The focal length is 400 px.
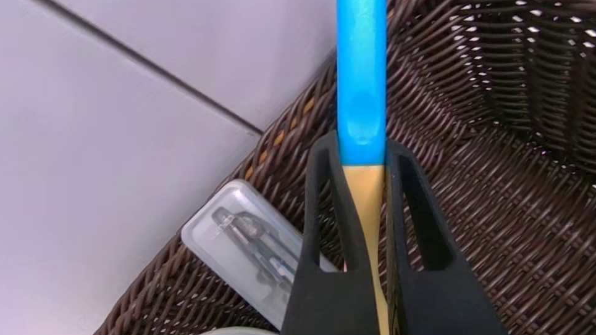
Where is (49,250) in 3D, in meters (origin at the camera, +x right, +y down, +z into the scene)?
(-0.112, 0.038, 0.191)

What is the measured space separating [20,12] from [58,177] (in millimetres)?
69

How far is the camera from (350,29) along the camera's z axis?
11.6 centimetres

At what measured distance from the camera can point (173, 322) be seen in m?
0.222

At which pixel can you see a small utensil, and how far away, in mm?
(360, 44), 116 mm

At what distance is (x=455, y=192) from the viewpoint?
0.227m

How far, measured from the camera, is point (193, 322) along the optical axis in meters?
0.227

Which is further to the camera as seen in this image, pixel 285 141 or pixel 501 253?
pixel 501 253

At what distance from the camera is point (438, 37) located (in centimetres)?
18.4

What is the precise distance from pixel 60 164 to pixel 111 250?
67 mm

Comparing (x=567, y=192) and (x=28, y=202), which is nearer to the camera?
(x=28, y=202)

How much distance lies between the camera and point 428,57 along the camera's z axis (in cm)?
19.3

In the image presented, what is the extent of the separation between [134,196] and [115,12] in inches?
3.55

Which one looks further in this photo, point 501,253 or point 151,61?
point 501,253

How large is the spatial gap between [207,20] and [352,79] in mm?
63

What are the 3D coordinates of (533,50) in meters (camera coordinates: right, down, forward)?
(0.101, -0.050, 0.160)

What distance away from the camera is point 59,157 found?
0.159 m

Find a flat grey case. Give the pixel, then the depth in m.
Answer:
[242, 238], 0.175 m

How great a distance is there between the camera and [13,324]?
8.52 inches
